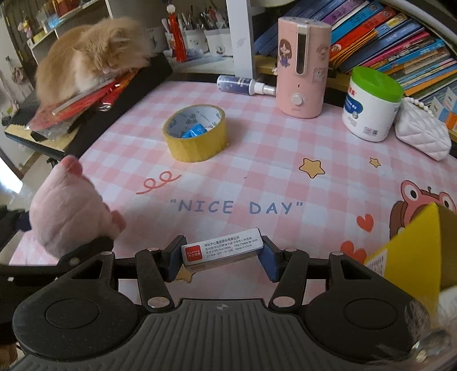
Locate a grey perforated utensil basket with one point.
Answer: Not visible
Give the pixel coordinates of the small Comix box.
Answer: column 223, row 248
